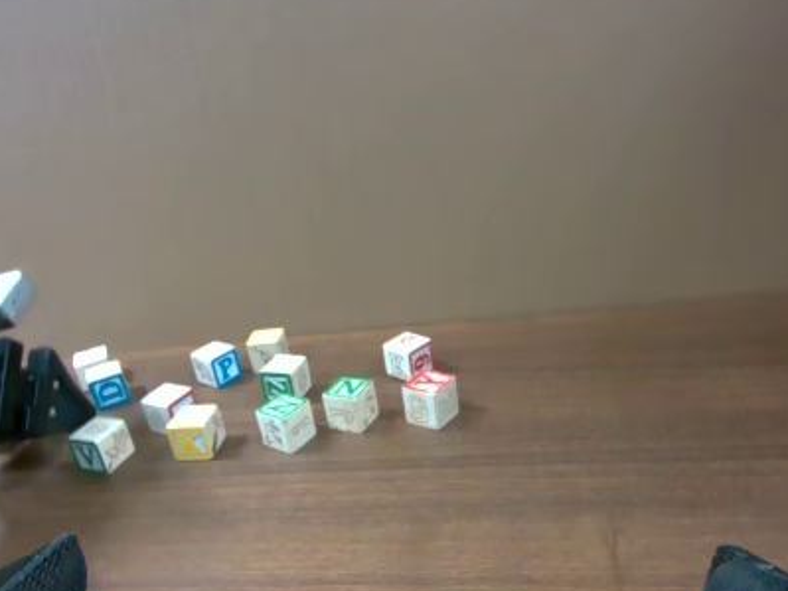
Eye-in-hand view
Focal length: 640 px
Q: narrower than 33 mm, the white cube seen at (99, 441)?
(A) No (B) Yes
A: A
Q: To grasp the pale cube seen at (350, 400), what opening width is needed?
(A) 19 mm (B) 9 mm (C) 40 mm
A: C
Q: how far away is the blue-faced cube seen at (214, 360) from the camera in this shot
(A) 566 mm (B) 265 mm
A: A
